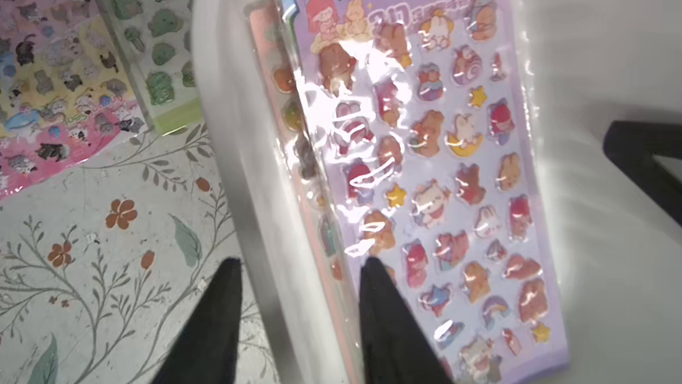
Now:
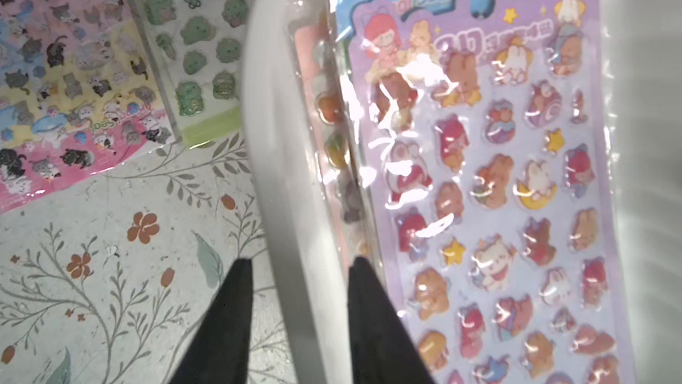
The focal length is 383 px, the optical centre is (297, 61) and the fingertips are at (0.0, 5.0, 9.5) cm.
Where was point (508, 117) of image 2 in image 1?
[435, 77]
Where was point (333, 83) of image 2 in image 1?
[285, 57]
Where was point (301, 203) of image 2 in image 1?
[261, 166]
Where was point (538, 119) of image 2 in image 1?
[462, 78]
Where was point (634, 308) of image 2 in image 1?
[556, 239]
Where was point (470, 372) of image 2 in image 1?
[416, 300]
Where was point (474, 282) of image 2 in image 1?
[415, 221]
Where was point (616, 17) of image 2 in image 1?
out of view
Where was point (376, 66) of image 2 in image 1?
[318, 39]
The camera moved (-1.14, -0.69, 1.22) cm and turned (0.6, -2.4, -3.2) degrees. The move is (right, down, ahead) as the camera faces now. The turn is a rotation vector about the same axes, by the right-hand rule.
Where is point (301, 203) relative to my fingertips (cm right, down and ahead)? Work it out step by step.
Same point in image 1: (261, 166)
Lens distortion: small
Without the rotation = (261, 166) rotated by (-0.6, 2.4, 3.2) degrees = (271, 168)
Parallax in y = 168 − 203 = -35 px
Pixels from centre = 168 − 61 = 107 px
Depth = (focal length × move down − pixels from centre × move ahead) / parallax = (383 × (-0.69) − 107 × 1.22) / (-35) = (-264.27 − 130.54) / (-35) = -394.81 / (-35) = 11.3 cm
Right of the camera ≈ 0.1 cm
Down from the camera ≈ 3.9 cm
From the fingertips = (right, down, depth) − fingertips = (0.1, 3.9, 11.3) − (0.0, 5.0, 9.5) = (0.1, -1.1, 1.8) cm
Between the fingers? no
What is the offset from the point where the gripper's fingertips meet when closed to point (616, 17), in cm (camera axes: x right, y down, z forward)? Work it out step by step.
Same point in image 1: out of view, so can't triangulate
Estimated depth ≈ 13.2 cm
Right of the camera = (x − centre x) × depth / focal length = (616 − 297) × 13.2 / 383 = 11.0 cm
Down from the camera = (y − centre y) × depth / focal length = (17 − 61) × 13.2 / 383 = -1.5 cm
From the fingertips = (right, down, depth) − fingertips = (11.0, -1.5, 13.2) − (0.0, 5.0, 9.5) = (11.0, -6.5, 3.7) cm
Between the fingers? no
